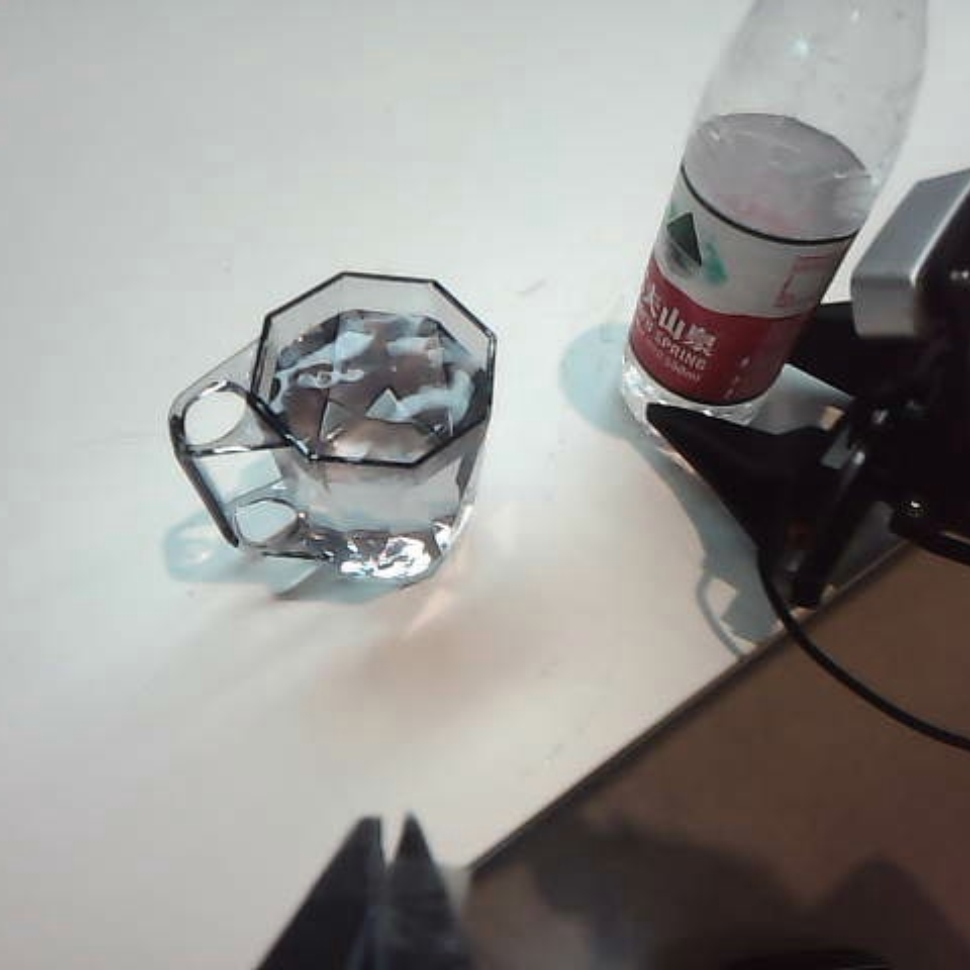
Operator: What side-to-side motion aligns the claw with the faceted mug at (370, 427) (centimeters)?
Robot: My estimate is 2.9 centimeters left.
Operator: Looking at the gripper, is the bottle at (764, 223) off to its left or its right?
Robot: Confirmed: right.
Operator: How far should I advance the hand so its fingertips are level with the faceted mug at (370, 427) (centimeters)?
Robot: Estimated 21.4 centimeters.
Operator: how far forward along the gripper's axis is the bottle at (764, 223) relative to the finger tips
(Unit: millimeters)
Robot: The bottle at (764, 223) is 242 millimeters ahead.
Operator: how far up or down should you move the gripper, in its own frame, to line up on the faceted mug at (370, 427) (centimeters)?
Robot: Move the gripper 5.2 centimeters down.
